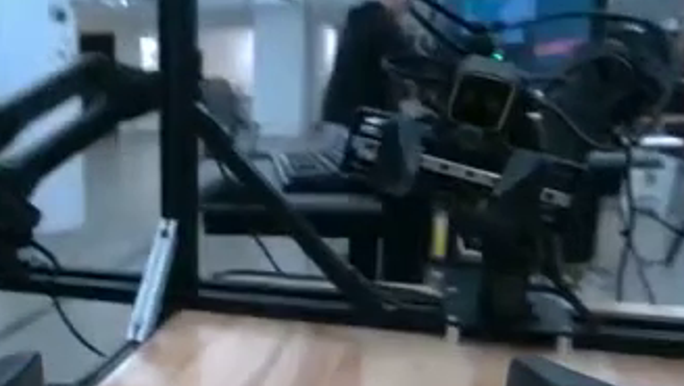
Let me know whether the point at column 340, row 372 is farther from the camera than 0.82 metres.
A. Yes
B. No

B.

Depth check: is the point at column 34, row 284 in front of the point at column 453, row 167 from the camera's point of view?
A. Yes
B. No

B.

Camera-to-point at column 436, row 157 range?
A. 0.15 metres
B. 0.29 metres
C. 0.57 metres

C.

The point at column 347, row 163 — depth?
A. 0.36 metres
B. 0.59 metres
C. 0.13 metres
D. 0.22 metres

B.

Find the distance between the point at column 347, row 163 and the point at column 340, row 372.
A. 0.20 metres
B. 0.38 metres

A.

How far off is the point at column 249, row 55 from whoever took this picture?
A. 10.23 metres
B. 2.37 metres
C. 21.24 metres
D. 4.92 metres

D.

